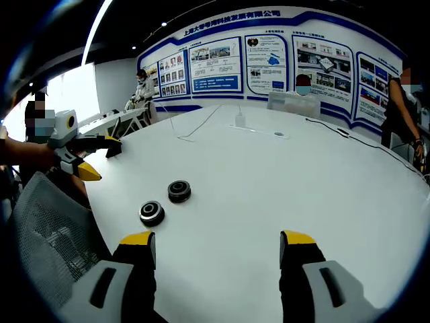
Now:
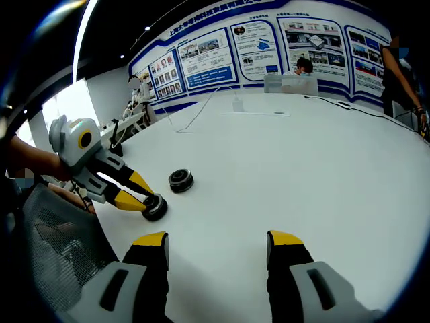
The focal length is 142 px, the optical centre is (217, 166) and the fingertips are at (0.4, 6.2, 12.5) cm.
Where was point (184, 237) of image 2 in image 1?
[180, 246]
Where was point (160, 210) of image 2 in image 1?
[158, 217]
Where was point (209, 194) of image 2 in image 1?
[206, 208]
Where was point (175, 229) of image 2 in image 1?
[171, 237]
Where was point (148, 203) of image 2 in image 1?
[147, 210]
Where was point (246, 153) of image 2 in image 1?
[245, 173]
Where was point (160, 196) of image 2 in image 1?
[158, 204]
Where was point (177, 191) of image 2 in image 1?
[174, 201]
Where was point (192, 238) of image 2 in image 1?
[187, 248]
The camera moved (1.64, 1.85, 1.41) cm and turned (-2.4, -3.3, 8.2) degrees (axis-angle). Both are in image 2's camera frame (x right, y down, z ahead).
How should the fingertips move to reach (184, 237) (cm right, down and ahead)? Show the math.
Same point in image 1: (180, 246)
Lens distortion: noticeable, but triangulation still works here
With the camera's turn undone = (180, 246) rotated by (2.4, 3.3, -8.2) degrees = (200, 241)
Disparity in x = 200 − 184 = 16 px
Pixels from centre = 200 − 217 = -17 px
Depth = (focal length × move right − pixels from centre × move ahead) / disparity = (142 × 1.64 − (-17) × 1.41) / 16 = (232.88 − (-23.97)) / 16 = 256.85 / 16 = 16.1 cm
Right of the camera ≈ -4.2 cm
Down from the camera ≈ 8.9 cm
From the fingertips = (right, down, depth) − fingertips = (-4.2, 8.9, 16.1) − (0.4, 6.2, 12.5) = (-4.6, 2.7, 3.6) cm
Between the fingers? no
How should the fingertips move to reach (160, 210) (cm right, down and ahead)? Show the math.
Same point in image 1: (158, 217)
Lens distortion: noticeable, but triangulation still works here
With the camera's turn undone = (158, 217) rotated by (2.4, 3.3, -8.2) degrees = (175, 216)
Disparity in x = 175 − 160 = 15 px
Pixels from centre = 175 − 217 = -42 px
Depth = (focal length × move right − pixels from centre × move ahead) / disparity = (142 × 1.64 − (-42) × 1.41) / 15 = (232.88 − (-59.22)) / 15 = 292.1 / 15 = 19.5 cm
Right of the camera ≈ -8.6 cm
Down from the camera ≈ 6.5 cm
From the fingertips = (right, down, depth) − fingertips = (-8.6, 6.5, 19.5) − (0.4, 6.2, 12.5) = (-9.0, 0.3, 7.0) cm
Between the fingers? no
